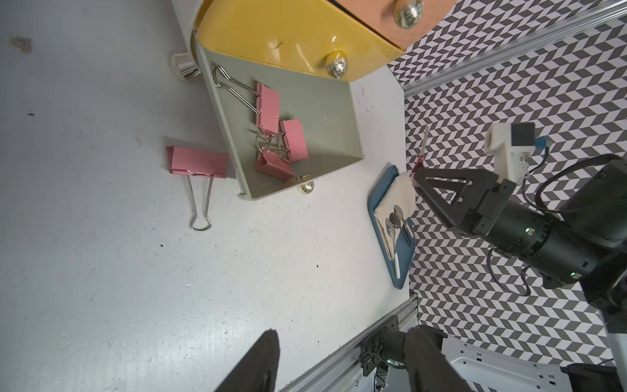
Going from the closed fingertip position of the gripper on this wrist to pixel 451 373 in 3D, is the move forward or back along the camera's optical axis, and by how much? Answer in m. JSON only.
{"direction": "back", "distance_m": 0.029}

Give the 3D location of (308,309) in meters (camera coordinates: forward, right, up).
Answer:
(0.371, -0.038, -0.158)

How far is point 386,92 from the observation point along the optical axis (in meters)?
0.700

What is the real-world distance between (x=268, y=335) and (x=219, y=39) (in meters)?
0.173

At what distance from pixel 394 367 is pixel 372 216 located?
49.6cm

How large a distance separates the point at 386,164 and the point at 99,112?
0.610 m

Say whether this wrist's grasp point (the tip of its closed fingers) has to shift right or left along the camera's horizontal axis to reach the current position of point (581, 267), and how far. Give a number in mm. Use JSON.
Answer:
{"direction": "right", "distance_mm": 262}

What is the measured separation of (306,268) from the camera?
0.373 metres

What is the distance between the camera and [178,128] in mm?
228

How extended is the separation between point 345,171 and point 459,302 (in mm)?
600

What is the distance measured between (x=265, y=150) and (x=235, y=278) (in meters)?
0.154

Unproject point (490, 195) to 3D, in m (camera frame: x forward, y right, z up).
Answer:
(0.243, 0.176, 0.016)

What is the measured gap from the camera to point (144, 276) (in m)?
0.201

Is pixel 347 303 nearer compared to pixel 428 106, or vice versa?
pixel 347 303

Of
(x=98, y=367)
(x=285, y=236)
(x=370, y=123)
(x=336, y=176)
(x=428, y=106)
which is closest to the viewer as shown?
(x=98, y=367)

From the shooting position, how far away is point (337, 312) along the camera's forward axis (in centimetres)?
43.3

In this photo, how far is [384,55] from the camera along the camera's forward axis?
0.817 ft

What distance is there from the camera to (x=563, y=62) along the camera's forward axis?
609 mm

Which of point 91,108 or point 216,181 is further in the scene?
point 216,181

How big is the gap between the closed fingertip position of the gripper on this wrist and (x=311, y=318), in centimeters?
30.8

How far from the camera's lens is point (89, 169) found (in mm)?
177

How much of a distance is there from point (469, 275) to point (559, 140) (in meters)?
0.441

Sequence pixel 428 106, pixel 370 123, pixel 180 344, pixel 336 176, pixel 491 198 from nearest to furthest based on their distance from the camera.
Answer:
pixel 180 344
pixel 491 198
pixel 336 176
pixel 370 123
pixel 428 106

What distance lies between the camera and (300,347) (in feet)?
1.151

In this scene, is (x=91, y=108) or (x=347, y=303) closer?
(x=91, y=108)

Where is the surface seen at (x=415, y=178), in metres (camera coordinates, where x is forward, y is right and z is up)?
(0.290, 0.111, 0.038)

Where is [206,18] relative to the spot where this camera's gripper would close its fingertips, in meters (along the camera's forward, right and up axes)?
(0.042, -0.078, 0.163)
